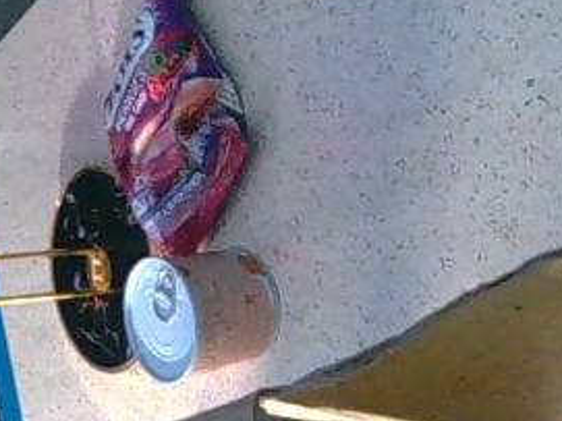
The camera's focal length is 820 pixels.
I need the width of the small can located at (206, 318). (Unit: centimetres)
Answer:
6.6 cm.
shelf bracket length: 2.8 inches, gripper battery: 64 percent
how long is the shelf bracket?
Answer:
2.8 inches
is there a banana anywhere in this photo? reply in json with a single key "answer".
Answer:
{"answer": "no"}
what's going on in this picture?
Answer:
a crumpled purple and red packet, a can with a pull tab and a dark round object with gold-coloured prongs are grouped together on a pale speckled surface.
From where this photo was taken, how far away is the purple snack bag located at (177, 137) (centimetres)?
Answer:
49.2 cm.
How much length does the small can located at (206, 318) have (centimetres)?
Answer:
9.7 cm.
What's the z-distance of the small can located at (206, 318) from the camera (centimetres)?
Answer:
45.9 cm.
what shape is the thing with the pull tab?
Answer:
a short cylinder
